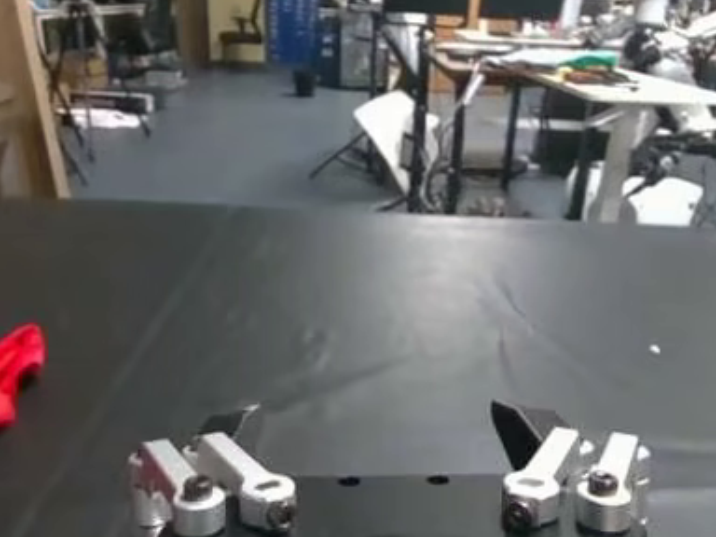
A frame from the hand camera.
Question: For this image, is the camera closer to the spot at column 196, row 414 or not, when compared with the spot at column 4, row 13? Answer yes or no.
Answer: Yes

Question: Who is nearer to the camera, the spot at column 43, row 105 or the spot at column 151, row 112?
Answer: The spot at column 43, row 105

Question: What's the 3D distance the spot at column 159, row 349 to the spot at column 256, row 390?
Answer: 8.2cm

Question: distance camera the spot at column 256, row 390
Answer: 37.1cm

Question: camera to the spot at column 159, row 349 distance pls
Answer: 40.8cm

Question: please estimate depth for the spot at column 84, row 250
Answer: 54.3cm

